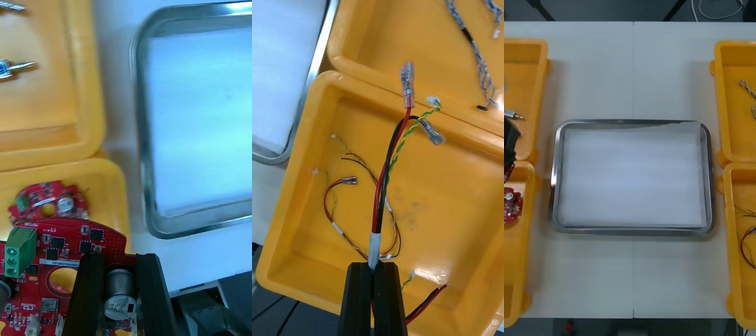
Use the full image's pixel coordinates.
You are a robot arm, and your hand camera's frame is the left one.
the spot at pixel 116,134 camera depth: 24 centimeters.
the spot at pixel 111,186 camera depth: 19 centimeters.
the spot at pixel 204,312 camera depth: 55 centimeters.
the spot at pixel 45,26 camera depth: 19 centimeters.
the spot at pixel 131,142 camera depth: 25 centimeters.
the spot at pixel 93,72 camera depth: 15 centimeters.
